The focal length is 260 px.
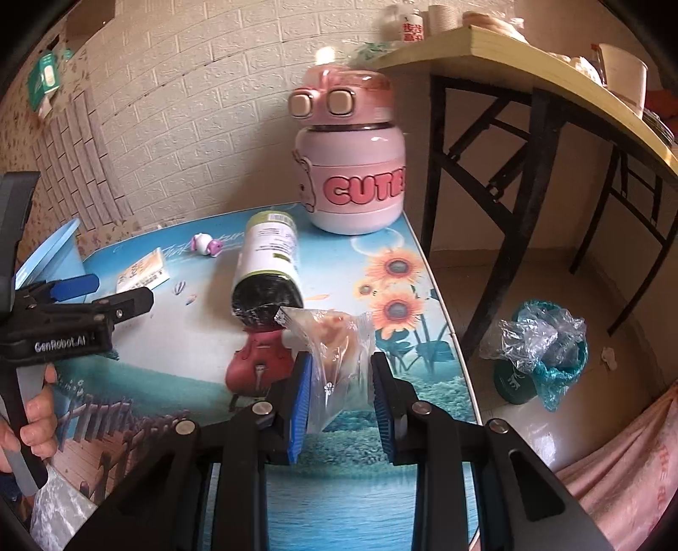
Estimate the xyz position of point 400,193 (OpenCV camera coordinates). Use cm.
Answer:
(5.6, -9.0, 22.3)

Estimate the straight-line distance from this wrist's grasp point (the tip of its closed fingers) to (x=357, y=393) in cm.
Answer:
1.8

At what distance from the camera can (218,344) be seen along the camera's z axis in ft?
0.536

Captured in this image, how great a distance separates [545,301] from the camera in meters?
0.518

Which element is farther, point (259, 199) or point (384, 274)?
point (259, 199)

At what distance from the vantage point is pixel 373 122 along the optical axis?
171 millimetres

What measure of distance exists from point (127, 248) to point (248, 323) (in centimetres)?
31.8

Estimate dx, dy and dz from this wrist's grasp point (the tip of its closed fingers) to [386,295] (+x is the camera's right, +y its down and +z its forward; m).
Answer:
(0.032, -0.033, 0.055)

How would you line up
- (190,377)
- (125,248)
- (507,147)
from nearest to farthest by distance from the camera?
1. (190,377)
2. (125,248)
3. (507,147)

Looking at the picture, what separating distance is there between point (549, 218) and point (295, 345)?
114.0cm

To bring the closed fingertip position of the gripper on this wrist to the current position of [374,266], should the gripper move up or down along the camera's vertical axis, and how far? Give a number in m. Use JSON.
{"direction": "up", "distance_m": 0.056}

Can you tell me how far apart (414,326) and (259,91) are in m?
0.711

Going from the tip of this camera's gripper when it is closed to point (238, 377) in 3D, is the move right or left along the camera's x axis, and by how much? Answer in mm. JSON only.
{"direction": "left", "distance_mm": 63}

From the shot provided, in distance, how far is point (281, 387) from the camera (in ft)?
0.293

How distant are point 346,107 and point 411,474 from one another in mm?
226

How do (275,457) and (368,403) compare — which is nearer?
(275,457)

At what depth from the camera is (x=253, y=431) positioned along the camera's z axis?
2.52 inches

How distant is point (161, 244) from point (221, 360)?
0.235m

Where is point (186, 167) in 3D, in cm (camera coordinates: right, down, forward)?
(-48.4, -39.0, 64.8)

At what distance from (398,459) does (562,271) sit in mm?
1322

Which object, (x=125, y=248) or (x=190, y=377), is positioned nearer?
(x=190, y=377)

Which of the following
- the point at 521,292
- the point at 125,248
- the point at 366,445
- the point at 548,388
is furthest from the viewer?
the point at 521,292

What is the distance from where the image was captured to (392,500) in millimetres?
89

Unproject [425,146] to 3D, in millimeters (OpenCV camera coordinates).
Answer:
(251, -422, 641)

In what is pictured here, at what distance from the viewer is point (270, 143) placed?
63.1 centimetres

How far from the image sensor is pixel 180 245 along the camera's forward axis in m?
0.273

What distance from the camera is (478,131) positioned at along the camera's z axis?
16.59 inches
